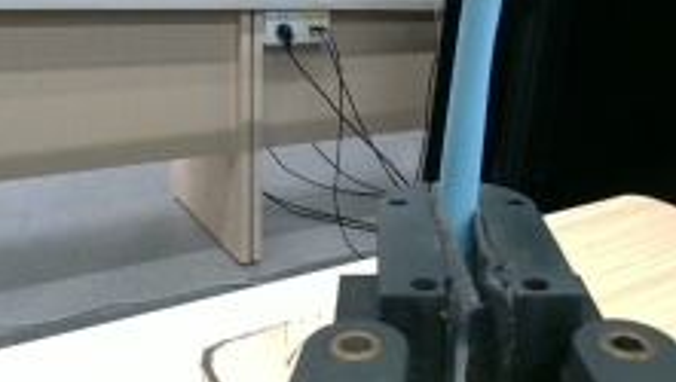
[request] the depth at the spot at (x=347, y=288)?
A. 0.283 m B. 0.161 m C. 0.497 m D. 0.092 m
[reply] D
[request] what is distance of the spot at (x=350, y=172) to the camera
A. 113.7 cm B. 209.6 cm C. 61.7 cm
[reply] B
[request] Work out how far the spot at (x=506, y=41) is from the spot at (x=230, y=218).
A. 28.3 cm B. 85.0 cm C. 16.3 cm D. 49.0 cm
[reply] B
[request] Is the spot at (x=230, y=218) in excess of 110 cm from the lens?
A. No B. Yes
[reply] B
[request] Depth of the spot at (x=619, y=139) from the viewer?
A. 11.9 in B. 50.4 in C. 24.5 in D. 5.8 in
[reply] B
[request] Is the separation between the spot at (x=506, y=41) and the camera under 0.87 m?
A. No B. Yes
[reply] A
